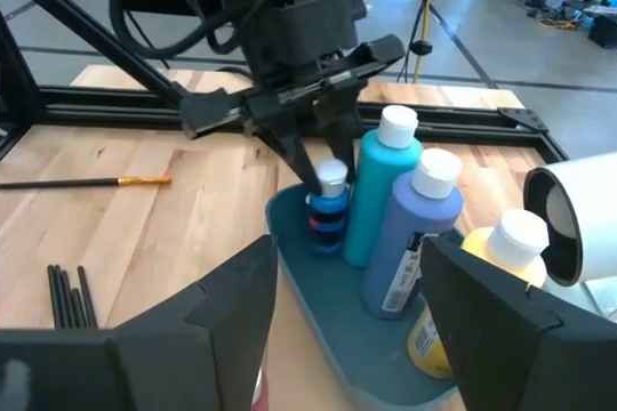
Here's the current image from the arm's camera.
In the picture, is moving to the yellow bottle at column 432, row 349 from the centre a move away from or towards the left edge?
Answer:
away from
Suppose wrapping paper unrolled sideways across the frame reached the small blue bottle at column 327, row 206 first and the yellow bottle at column 432, row 349 second. Which edge, right or left, did it start at?
Answer:
left
